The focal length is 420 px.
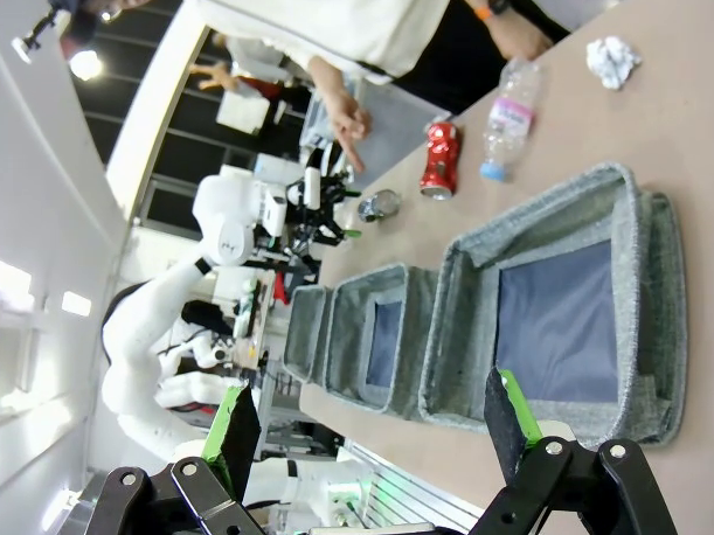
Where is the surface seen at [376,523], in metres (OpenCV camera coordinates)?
(0.048, 0.611, 0.895)

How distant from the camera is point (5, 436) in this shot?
2.162m

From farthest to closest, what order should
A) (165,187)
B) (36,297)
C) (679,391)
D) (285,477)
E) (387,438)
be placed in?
(165,187) > (36,297) > (285,477) > (387,438) > (679,391)

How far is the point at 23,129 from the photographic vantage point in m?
2.028

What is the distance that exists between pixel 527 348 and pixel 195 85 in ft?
17.254

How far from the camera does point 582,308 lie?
380 millimetres

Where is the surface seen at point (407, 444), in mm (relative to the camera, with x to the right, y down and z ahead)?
(79, 276, 627)

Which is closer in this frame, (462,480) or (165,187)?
(462,480)

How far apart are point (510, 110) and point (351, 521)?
0.968m

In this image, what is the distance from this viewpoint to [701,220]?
0.895 feet

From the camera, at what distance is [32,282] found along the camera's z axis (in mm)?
2593

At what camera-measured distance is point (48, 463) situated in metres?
3.000

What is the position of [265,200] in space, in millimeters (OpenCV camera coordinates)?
(-177, -131, 811)

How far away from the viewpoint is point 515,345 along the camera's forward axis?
0.459 m

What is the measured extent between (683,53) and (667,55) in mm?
20

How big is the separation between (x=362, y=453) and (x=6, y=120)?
2.593 meters

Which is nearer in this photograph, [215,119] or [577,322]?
[577,322]

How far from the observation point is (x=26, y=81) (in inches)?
73.26

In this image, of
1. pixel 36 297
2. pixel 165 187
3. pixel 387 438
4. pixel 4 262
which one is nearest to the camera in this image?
pixel 387 438

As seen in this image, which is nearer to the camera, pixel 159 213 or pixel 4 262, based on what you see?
pixel 4 262

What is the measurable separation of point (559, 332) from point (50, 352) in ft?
13.191

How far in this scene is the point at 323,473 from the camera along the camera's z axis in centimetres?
99.6

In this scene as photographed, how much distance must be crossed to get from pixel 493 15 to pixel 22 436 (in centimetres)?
389.1
